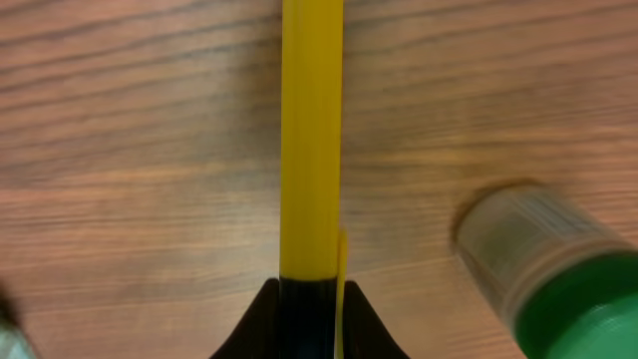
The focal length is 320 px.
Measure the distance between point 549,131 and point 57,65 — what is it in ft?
0.769

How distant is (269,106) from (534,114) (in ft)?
0.439

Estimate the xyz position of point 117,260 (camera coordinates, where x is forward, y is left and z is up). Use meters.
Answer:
(0.181, 0.112, -0.047)

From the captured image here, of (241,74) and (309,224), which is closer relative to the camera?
(309,224)

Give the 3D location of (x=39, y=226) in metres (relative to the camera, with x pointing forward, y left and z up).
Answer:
(0.166, 0.144, -0.025)

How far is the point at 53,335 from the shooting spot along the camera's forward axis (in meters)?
0.202

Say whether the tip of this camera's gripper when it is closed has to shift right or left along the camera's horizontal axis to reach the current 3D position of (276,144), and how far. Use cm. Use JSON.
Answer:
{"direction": "left", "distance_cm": 1.9}

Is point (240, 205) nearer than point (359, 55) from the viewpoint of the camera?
No

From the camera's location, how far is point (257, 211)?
0.572 feet

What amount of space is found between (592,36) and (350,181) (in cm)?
13.1

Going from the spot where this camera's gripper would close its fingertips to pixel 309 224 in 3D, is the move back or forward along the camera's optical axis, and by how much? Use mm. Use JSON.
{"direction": "back", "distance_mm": 23}

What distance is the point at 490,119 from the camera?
0.533 ft

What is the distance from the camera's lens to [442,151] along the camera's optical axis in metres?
0.168

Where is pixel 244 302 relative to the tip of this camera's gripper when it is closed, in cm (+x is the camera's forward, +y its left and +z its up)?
(10.9, 4.5, -4.4)

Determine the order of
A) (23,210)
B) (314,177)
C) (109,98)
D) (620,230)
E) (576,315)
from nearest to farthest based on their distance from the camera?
(314,177) < (576,315) < (109,98) < (23,210) < (620,230)

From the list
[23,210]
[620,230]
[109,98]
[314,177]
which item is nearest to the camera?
[314,177]

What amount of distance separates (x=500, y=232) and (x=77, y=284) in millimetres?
234

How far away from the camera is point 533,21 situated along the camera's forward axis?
0.469ft

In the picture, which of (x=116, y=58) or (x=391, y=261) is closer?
(x=116, y=58)

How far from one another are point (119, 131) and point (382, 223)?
142 mm

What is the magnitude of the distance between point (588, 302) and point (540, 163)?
0.270 feet

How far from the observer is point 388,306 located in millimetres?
217

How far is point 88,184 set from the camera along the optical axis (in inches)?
6.23

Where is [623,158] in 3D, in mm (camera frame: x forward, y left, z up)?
(181, -174, 11)

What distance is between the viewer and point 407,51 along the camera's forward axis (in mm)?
144

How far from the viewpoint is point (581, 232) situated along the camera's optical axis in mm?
138

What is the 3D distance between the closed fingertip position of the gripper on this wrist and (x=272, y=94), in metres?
0.092
